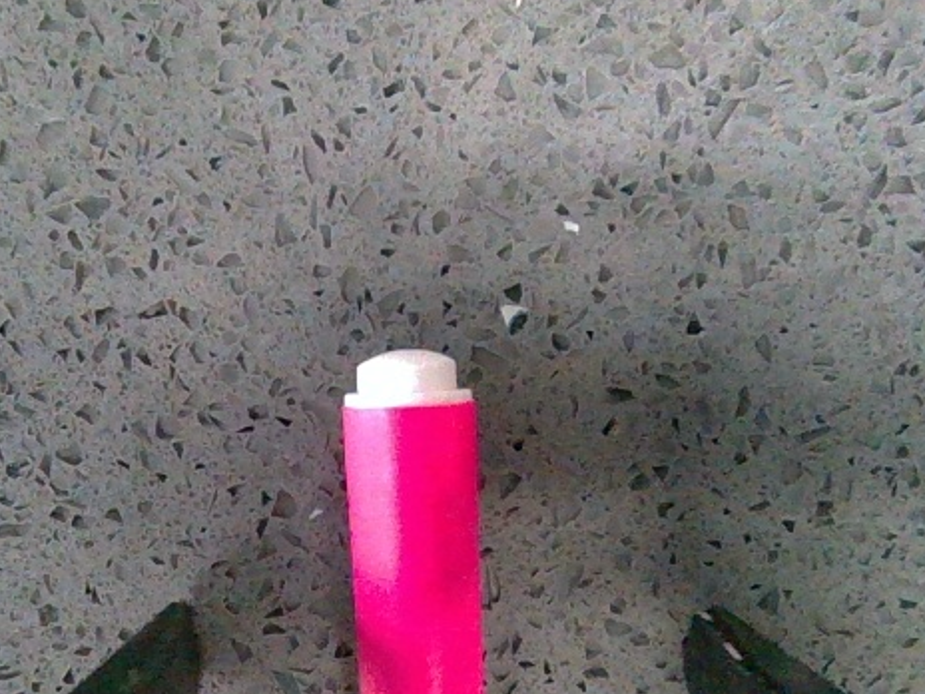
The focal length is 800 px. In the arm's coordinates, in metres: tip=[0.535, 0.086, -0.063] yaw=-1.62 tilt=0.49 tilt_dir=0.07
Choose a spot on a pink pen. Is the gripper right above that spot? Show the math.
Pink pen: pixel (409, 421)
Going straight down, the gripper lands at: (426, 630)
Gap right in the image ≈ -0.003 m
Gap up in the image ≈ 0.026 m
Image right, in the arm's axes = (cos(yaw), sin(yaw)) = (cos(-1.62), sin(-1.62)) = (-0.049, -0.999)
Image up, in the arm's axes = (-sin(yaw), cos(yaw)) = (0.999, -0.049)
Move = gap right × image right + gap up × image up = -0.003 × (-0.049, -0.999) + 0.026 × (0.999, -0.049) = (0.026, 0.002) m
New position = tip + move = (0.535, 0.086) + (0.026, 0.002) = (0.561, 0.088) m
Distance to move = √(0.026² + 0.002²) = 0.026 m
Lined up (within 0.02 m)? 0.026 ≥ 0.02, so no
